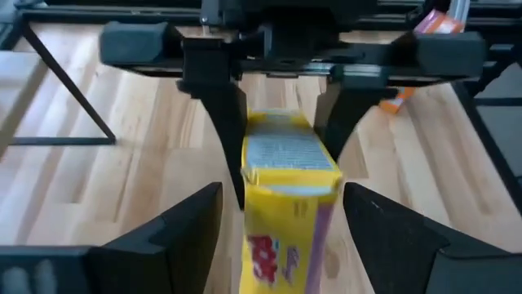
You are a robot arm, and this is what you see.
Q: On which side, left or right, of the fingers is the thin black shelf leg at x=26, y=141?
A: Left
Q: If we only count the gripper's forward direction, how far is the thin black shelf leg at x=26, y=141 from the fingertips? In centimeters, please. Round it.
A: 23 cm
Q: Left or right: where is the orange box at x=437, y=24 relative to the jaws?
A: Right
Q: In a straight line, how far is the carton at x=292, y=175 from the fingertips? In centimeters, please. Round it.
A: 1 cm
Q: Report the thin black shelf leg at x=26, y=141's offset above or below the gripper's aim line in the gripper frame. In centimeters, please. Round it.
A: 5 cm down
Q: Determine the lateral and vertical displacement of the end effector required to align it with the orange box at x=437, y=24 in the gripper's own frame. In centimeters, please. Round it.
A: 20 cm right and 9 cm up
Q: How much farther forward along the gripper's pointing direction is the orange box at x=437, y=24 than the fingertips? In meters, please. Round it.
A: 0.25 m
